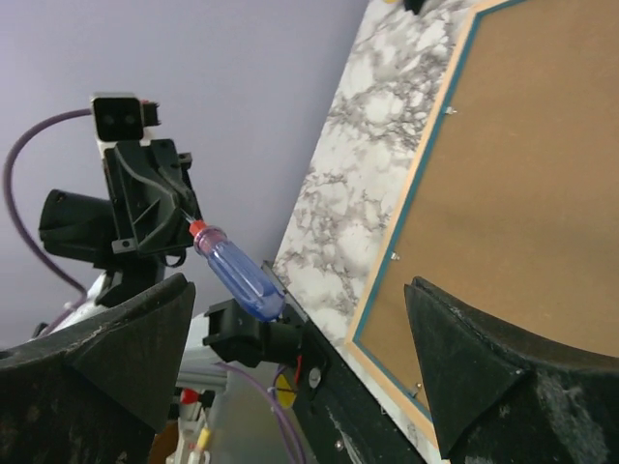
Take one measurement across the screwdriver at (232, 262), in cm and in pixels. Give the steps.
Physical size ≈ 1.7 cm
Edges: (217, 275), (243, 253)
Apparent size = √((243 − 217)² + (275 − 253)²) = 34 px
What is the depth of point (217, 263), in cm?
19.8
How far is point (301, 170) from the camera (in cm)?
84.4
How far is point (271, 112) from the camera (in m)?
0.79
